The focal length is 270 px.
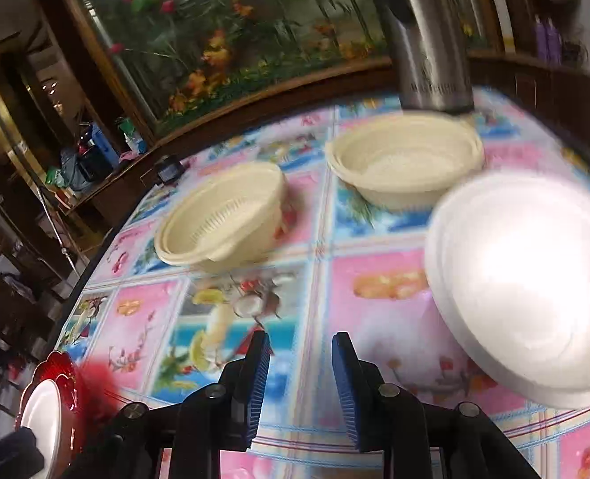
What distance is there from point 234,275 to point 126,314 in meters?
0.157

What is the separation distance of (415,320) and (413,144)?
20.8 centimetres

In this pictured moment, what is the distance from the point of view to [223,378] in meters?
0.087

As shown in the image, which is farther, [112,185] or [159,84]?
[112,185]

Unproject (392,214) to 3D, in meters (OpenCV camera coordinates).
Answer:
(0.086, -0.024, 0.232)

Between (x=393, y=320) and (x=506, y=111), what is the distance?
1.360ft

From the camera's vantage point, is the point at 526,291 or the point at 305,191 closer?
the point at 526,291

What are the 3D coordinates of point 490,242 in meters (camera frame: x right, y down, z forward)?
(0.131, -0.002, 0.150)

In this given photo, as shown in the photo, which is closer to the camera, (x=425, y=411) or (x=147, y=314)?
(x=425, y=411)

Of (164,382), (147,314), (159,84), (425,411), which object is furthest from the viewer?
(159,84)

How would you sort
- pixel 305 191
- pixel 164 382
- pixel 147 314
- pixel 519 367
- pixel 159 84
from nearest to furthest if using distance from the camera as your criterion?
pixel 519 367 < pixel 164 382 < pixel 147 314 < pixel 305 191 < pixel 159 84

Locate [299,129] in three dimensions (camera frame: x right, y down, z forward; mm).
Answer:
(9, -203, 475)

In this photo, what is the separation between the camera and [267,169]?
0.281 m

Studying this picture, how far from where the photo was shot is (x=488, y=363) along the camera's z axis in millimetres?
77

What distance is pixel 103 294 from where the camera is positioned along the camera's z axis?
13.14 inches

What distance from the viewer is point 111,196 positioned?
138.9 centimetres

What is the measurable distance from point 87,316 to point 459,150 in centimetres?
52.0

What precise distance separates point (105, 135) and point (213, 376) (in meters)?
1.711

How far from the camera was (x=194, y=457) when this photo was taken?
0.046 meters

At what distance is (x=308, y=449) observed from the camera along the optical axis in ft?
0.392

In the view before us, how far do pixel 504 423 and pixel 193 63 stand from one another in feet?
4.904

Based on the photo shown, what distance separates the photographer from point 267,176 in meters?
0.282

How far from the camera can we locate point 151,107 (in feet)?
4.122
